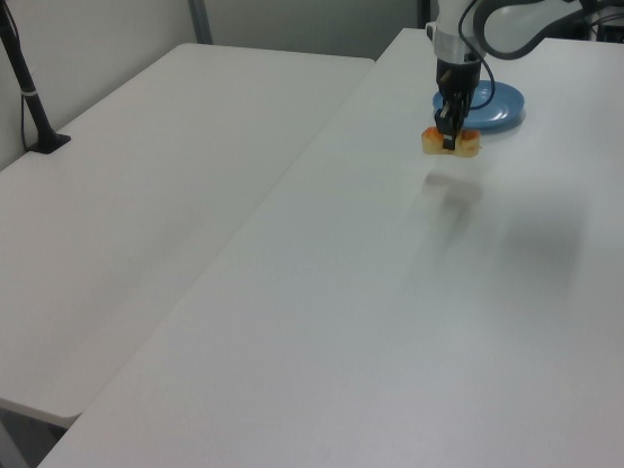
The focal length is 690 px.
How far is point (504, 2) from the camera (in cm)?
95.8
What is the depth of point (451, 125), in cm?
118.5
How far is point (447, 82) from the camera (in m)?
1.152
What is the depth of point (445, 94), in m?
1.166
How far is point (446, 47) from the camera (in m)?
1.109
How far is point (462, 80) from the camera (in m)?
1.142
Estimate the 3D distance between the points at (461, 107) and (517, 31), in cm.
24.0
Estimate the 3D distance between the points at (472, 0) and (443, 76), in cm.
14.3
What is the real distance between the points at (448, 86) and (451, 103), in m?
0.030
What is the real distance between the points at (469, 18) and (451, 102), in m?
0.149
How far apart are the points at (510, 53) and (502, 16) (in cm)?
5.8
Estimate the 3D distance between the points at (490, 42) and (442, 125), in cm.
22.5
